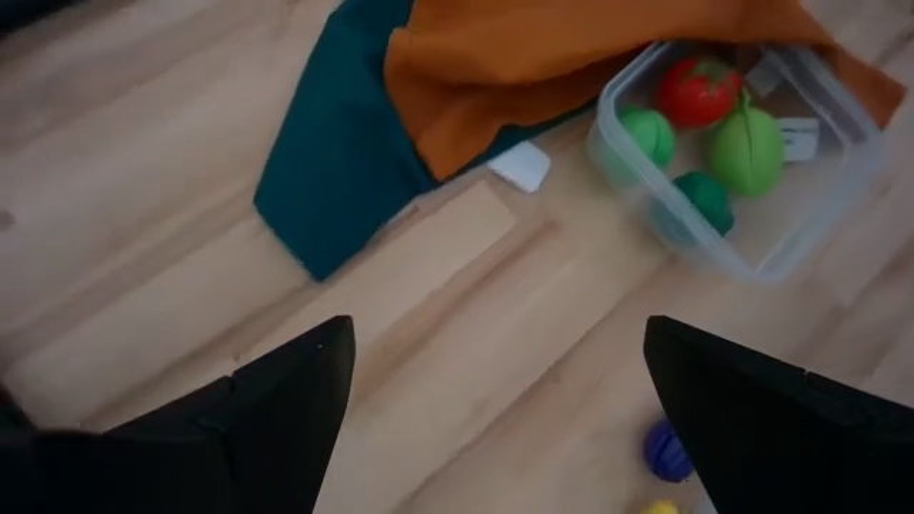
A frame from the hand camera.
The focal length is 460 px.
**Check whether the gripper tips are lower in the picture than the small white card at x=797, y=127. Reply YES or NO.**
YES.

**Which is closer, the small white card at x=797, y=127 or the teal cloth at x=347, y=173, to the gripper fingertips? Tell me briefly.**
The teal cloth sits closer.

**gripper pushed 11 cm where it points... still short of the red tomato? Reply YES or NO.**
YES

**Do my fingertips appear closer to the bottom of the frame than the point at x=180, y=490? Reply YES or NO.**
NO.

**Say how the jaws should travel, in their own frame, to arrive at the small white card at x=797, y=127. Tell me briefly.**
You'd move 26.2 cm right, 3.1 cm up and 29.0 cm forward.

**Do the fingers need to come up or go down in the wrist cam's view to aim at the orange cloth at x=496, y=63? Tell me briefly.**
The gripper should go up.

